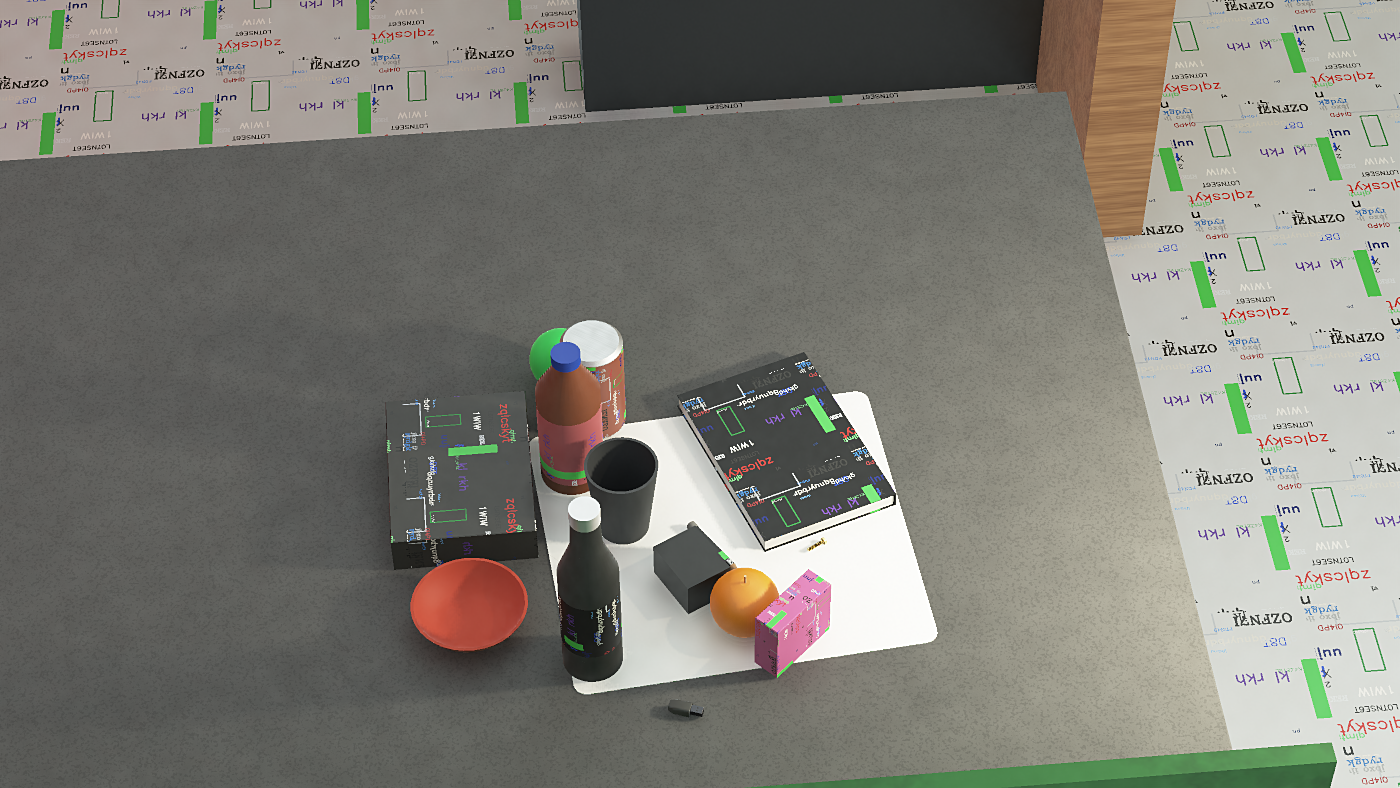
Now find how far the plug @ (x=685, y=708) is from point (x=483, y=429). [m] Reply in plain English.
The real-world distance between point (x=483, y=429) and the plug @ (x=685, y=708) is approximately 0.39 m.

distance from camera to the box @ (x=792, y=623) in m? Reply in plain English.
The z-distance from the camera to the box @ (x=792, y=623) is 2.85 m.

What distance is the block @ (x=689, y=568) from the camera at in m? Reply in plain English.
From the look of it, the block @ (x=689, y=568) is 2.93 m from the camera.

